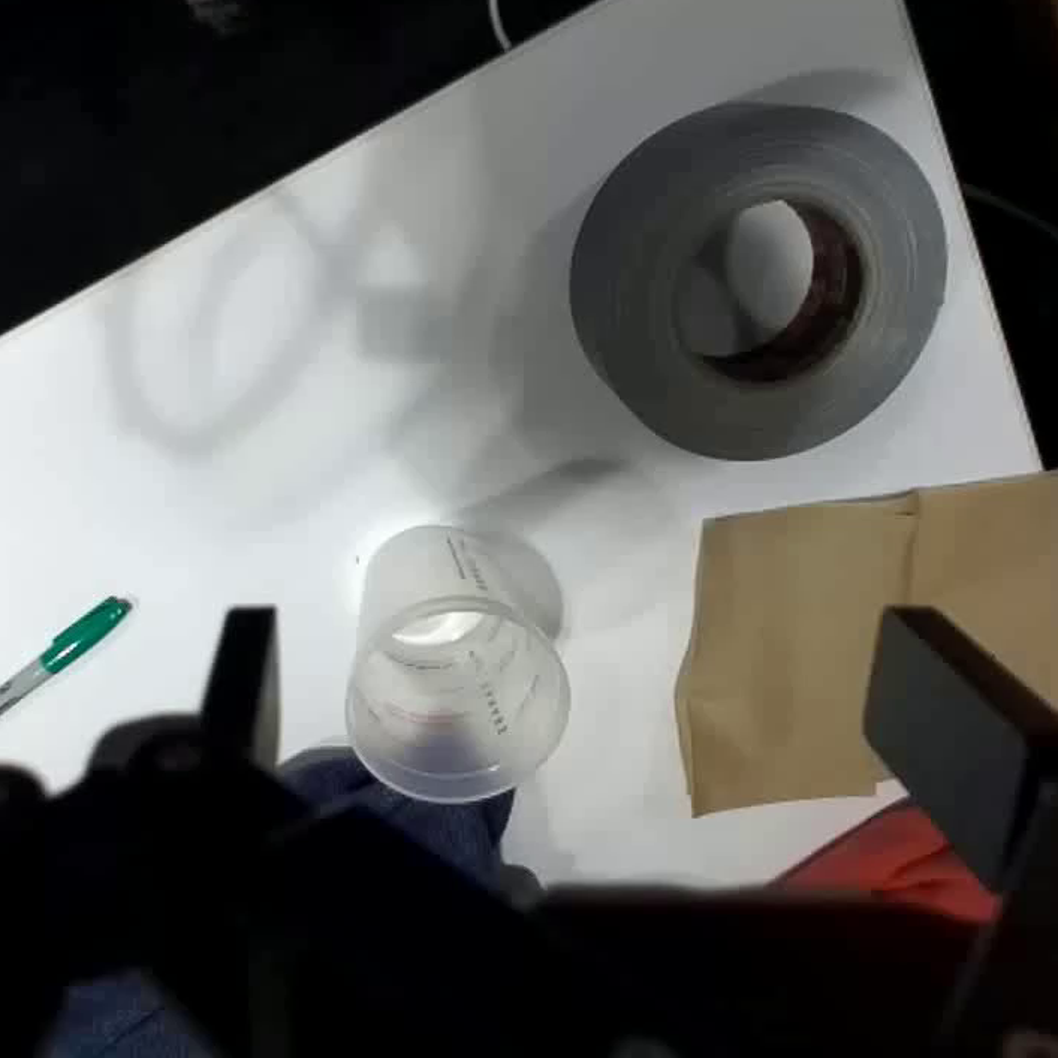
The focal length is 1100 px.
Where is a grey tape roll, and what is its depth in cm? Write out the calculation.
Position in the image: (635, 304)
Opposite edges: (635, 149), (885, 398)
Apparent size = √((885 − 635)² + (398 − 149)²) = 353 px
True size ≈ 16.7 cm
Distance from the camera = focal length × true size / apparent size = 1100 × 16.7 / 353 = 52.0 cm
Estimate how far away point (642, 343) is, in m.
0.50
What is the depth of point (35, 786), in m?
0.11
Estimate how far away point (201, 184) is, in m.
1.26
